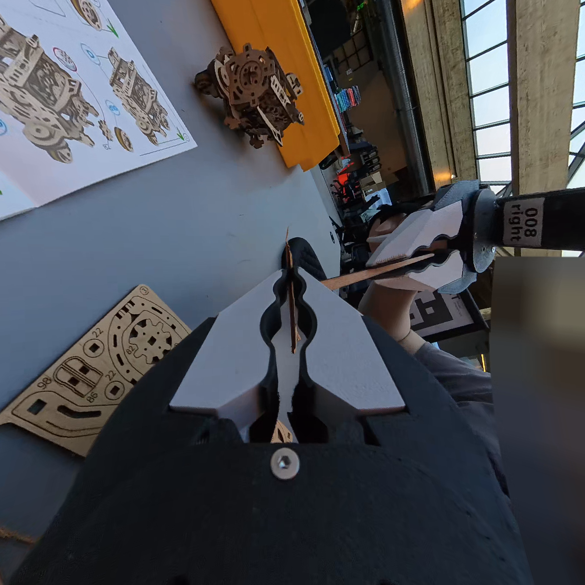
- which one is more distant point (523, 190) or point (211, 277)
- Point (523, 190).
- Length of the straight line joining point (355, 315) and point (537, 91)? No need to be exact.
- 487 centimeters.
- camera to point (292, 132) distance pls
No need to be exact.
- 42 centimeters.
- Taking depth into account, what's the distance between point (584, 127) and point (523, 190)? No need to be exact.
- 196 centimeters.
